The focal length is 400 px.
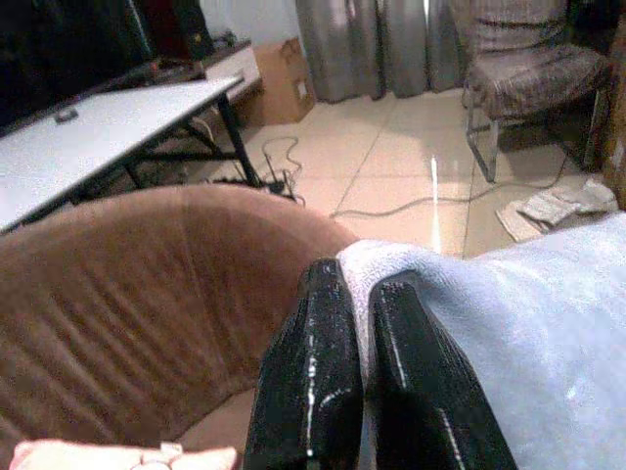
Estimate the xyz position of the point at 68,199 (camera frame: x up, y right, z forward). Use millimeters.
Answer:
(69, -469, 757)

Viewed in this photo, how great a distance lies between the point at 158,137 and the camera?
0.918m

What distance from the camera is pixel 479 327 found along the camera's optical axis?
9.4 cm

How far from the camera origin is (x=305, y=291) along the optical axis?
3.09 inches

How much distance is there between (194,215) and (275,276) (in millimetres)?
163

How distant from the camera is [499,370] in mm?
92

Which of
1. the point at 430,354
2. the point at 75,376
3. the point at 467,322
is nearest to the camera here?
the point at 430,354

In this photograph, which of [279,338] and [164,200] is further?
[164,200]

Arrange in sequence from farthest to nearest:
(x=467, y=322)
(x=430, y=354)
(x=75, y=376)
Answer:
(x=75, y=376), (x=467, y=322), (x=430, y=354)

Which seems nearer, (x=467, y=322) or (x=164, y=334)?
(x=467, y=322)

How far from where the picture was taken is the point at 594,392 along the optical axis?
0.327ft

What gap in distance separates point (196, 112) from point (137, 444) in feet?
2.472

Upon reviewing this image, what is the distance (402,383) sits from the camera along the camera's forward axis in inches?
2.46

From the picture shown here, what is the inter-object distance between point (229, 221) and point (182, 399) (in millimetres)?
299

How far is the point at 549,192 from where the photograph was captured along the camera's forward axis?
1.358 metres

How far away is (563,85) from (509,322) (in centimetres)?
156.1

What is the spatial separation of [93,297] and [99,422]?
18.0 cm

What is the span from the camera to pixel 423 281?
9.0cm

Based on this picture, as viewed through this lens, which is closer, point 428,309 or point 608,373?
point 428,309

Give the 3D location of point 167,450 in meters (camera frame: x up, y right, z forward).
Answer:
(-0.287, -0.198, 0.534)

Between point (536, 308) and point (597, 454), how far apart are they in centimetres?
3.4

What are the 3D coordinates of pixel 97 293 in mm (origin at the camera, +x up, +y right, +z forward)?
(-85, -324, 591)

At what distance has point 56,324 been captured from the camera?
56.7 centimetres
